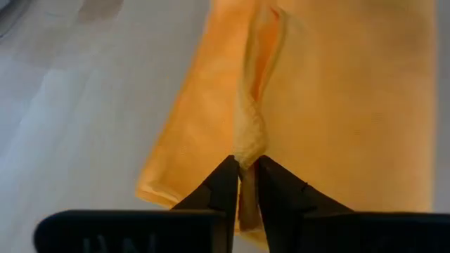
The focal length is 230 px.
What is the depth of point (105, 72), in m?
0.209
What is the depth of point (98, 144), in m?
0.182
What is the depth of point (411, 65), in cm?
16.3
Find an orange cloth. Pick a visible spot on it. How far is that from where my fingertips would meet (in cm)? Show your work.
Where the fingertips would meet: pixel (248, 168), depth ≈ 11.0 cm
Orange cloth: pixel (308, 91), depth ≈ 15.9 cm
Forward = object depth - fingertip depth = 15.9 - 11.0 = 4.9 cm
Right of the fingertips ≈ 4.7 cm
Down from the fingertips ≈ -4.6 cm
Straight-line distance = √(forward² + right² + down²) = √(4.9² + 4.7² + (-4.6)²) = 8.2 cm
